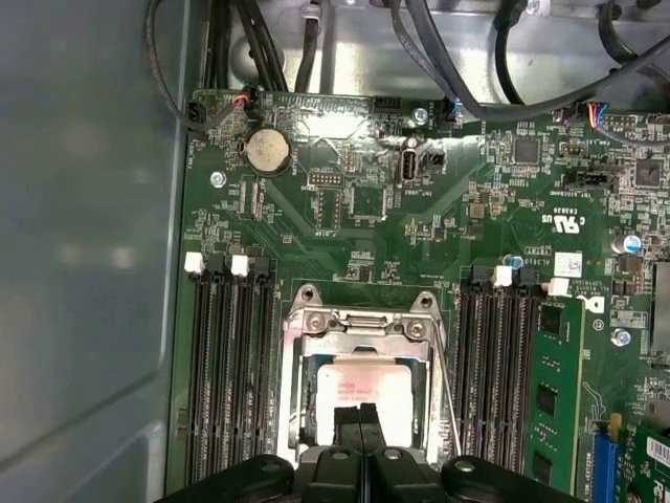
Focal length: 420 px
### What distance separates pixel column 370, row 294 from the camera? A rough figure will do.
~20 centimetres.

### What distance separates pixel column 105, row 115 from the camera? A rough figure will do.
~14 centimetres.

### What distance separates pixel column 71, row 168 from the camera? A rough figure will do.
~12 centimetres.

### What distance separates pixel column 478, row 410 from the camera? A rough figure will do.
~19 centimetres.

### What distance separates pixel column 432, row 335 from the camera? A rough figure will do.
~19 centimetres.

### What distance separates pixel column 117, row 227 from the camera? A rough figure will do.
~15 centimetres.

